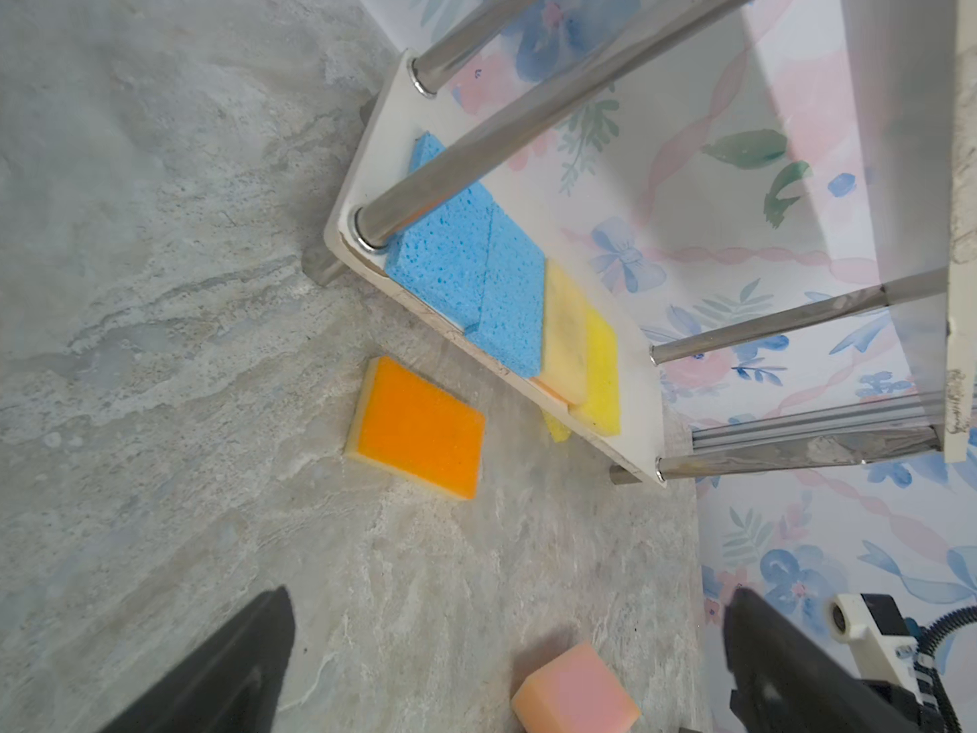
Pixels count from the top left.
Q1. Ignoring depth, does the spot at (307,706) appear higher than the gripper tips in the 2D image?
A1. No.

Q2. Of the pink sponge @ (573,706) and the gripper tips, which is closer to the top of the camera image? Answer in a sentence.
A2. The gripper tips are nearer the top of the camera image than the pink sponge @ (573,706).

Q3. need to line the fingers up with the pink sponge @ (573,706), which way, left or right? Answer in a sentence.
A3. The side of the gripper that the pink sponge @ (573,706) is on is the right.

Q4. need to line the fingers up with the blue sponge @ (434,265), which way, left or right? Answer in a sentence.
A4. The side of the gripper that the blue sponge @ (434,265) is on is the left.

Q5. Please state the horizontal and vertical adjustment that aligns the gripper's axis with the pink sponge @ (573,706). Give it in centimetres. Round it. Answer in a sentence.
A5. Aligning the claw with the pink sponge @ (573,706) in the gripper's frame takes 6 cm to the right and 31 cm down.

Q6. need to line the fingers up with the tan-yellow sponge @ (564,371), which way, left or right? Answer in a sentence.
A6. The side of the gripper that the tan-yellow sponge @ (564,371) is on is the right.

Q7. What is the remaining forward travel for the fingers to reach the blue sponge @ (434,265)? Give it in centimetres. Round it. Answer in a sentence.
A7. Only counting the approach direction, the blue sponge @ (434,265) is forward of the fingertip plane by 24 cm.

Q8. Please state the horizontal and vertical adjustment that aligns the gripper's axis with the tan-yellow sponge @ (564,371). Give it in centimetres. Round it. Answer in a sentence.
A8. The alignment correction needed for the tan-yellow sponge @ (564,371) in the gripper's own frame is 5 cm to the right and 10 cm down.

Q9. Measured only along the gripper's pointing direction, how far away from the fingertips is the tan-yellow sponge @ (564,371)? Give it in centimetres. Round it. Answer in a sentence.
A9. Measured along the approach axis, the fingertips are short of the tan-yellow sponge @ (564,371) by 28 cm.

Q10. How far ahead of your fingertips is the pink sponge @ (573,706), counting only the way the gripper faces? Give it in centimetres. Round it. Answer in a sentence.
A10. Only counting the approach direction, the pink sponge @ (573,706) is forward of the fingertip plane by 15 cm.

